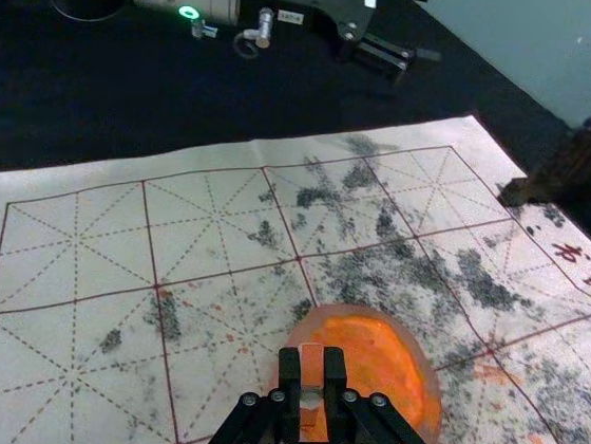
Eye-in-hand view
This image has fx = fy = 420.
Of the surface at (x=6, y=7) and the surface at (x=349, y=158), the one with the larger depth is the surface at (x=6, y=7).
From the viewpoint of this photo, the surface at (x=55, y=380) is 22 centimetres away.
The image puts the surface at (x=573, y=244) at a depth of 34 centimetres.
